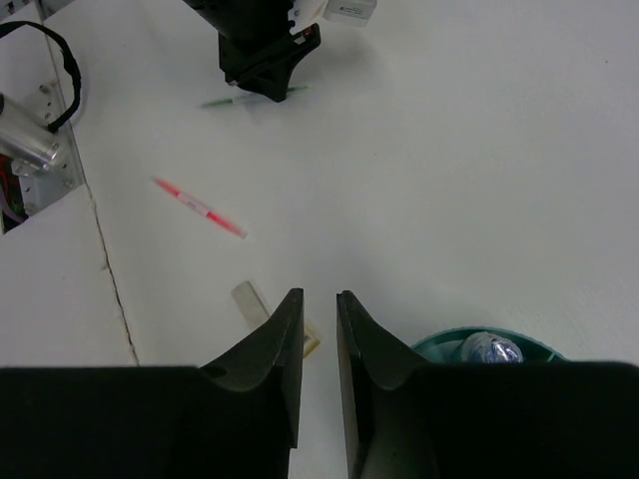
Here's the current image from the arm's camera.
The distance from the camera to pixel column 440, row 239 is 36.6 cm.
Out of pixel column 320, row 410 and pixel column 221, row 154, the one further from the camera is pixel column 221, row 154.
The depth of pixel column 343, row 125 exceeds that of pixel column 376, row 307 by 6.8 cm.
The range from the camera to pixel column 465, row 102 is 40.2 cm.
